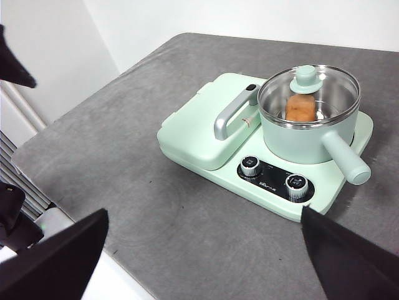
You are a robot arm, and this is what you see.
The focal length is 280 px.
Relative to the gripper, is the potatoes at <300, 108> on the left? no
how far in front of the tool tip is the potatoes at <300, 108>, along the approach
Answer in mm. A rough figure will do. 336 mm
